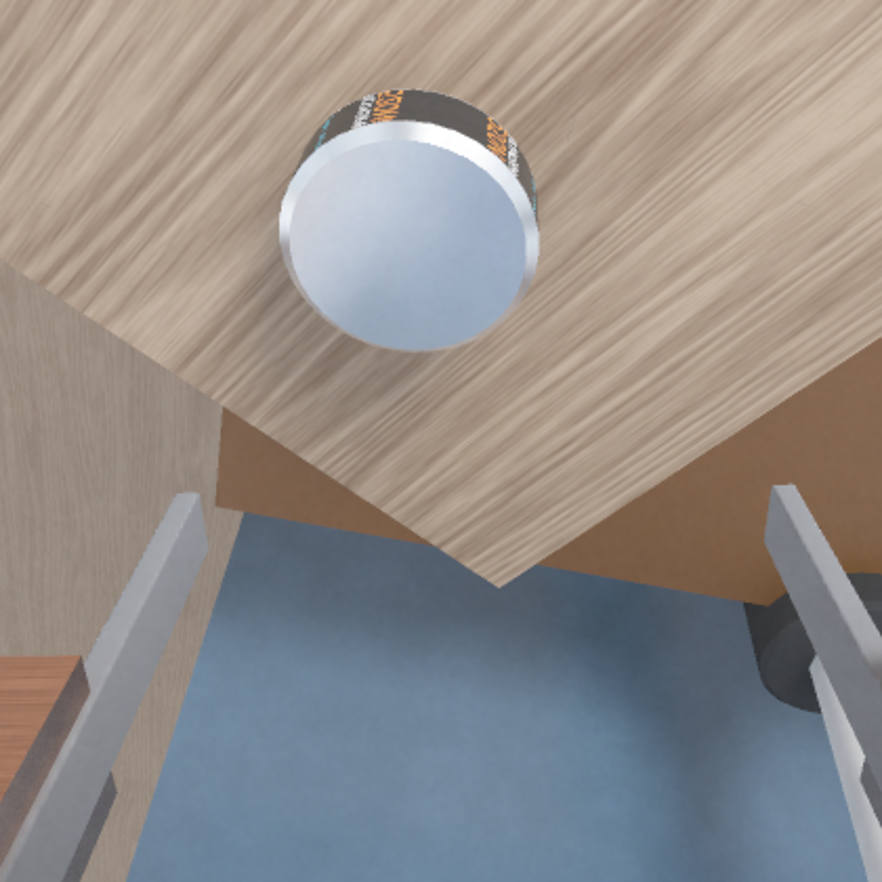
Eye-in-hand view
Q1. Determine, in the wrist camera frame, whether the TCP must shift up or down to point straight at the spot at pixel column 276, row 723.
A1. Down.

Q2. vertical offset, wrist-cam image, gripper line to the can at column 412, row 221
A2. Up: 7 mm.

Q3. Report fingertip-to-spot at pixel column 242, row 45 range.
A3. 208 mm.

